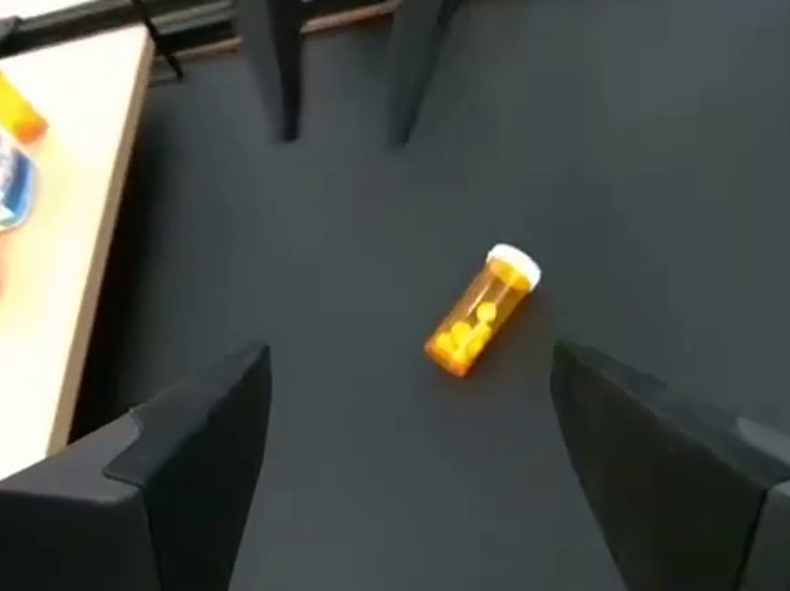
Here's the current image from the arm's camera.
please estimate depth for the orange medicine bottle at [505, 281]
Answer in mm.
~273 mm.
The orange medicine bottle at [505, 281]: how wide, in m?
~0.022 m.
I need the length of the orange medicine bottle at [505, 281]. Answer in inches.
~2.6 in.
